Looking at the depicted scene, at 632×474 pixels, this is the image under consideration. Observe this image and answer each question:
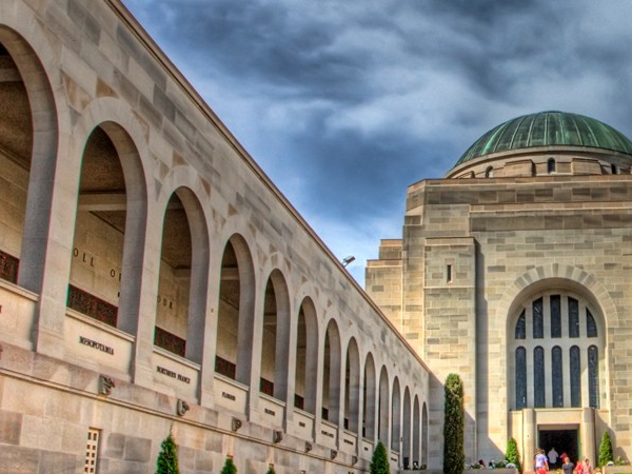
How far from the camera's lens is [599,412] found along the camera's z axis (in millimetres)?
41990

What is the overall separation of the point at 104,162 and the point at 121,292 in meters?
3.90

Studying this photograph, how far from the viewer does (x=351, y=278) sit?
103 ft

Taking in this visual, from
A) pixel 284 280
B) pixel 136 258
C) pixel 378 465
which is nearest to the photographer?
pixel 136 258

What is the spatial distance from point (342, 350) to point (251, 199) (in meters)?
8.81

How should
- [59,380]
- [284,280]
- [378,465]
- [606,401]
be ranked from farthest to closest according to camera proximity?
1. [606,401]
2. [378,465]
3. [284,280]
4. [59,380]

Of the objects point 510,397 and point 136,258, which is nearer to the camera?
point 136,258

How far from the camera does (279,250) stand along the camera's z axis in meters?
24.5

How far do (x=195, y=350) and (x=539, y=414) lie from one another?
93.4 feet

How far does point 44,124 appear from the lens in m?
15.6

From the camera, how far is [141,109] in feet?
59.5

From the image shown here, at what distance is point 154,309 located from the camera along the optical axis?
56.9ft

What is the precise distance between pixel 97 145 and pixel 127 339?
4456 millimetres

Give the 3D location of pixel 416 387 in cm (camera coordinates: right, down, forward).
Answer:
(529, 769, 4204)

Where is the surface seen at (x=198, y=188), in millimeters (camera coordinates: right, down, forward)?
(-2276, -1004, 19993)

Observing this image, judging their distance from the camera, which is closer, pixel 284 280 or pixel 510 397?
pixel 284 280

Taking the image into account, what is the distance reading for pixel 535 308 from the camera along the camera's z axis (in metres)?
46.9

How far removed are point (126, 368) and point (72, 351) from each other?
162 centimetres

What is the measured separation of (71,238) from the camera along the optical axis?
15478mm

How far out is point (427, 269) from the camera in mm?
46336

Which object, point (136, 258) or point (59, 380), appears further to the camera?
point (136, 258)

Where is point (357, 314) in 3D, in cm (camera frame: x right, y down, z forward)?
(182, 298, 3207)

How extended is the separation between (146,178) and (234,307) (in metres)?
9.17
